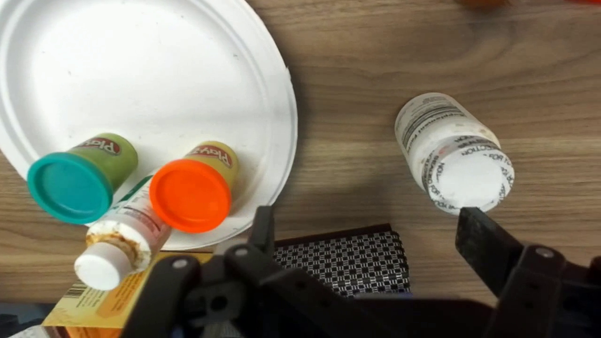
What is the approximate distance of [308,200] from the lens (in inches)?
10.94

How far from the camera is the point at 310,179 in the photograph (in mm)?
269

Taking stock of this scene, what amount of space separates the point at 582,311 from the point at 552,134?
0.165 m

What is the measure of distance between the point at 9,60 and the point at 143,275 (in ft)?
0.587

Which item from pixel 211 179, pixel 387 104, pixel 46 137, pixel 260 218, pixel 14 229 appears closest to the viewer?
pixel 260 218

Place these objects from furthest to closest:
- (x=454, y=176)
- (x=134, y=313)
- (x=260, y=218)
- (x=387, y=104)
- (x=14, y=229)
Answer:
1. (x=14, y=229)
2. (x=387, y=104)
3. (x=454, y=176)
4. (x=260, y=218)
5. (x=134, y=313)

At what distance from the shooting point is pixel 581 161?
9.65 inches

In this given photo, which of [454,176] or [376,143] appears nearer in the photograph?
[454,176]

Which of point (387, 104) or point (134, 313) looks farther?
point (387, 104)

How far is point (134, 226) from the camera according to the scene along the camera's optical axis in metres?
0.206

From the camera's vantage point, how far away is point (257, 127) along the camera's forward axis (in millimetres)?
245

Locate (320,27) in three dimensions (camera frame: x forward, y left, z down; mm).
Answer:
(216, -12, -90)

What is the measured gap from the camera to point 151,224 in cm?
21.6

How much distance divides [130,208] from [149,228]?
18 millimetres

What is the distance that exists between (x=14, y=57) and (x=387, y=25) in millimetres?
239

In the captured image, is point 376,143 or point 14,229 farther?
point 14,229

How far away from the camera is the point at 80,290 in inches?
10.72

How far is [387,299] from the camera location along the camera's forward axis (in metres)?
0.096

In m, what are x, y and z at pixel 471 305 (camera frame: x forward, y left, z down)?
(0.093, -0.046, 0.036)

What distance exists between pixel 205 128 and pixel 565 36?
0.239 meters

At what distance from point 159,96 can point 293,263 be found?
0.513 ft

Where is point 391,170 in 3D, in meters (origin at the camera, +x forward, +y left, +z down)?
(0.260, -0.067, -0.001)

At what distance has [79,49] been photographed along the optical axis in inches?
8.99
